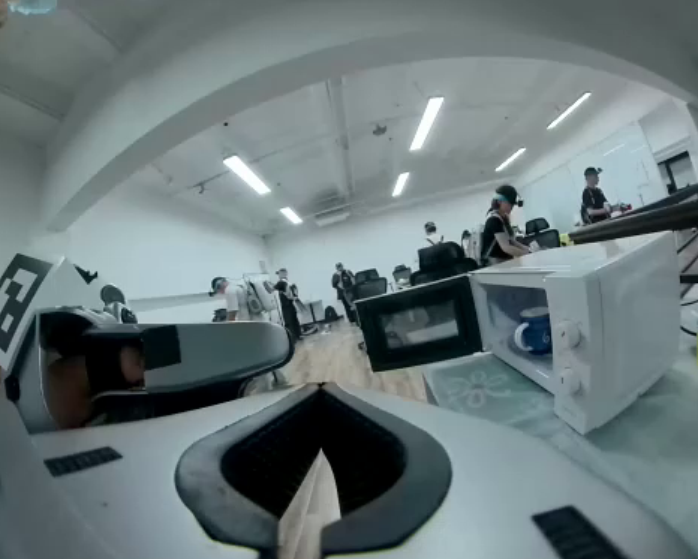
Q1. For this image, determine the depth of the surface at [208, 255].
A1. about 3.63 m

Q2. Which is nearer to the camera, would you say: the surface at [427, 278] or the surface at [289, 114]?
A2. the surface at [427, 278]

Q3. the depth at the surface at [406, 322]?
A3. about 0.68 m

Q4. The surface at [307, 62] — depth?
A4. about 0.84 m

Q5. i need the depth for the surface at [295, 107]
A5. about 2.40 m

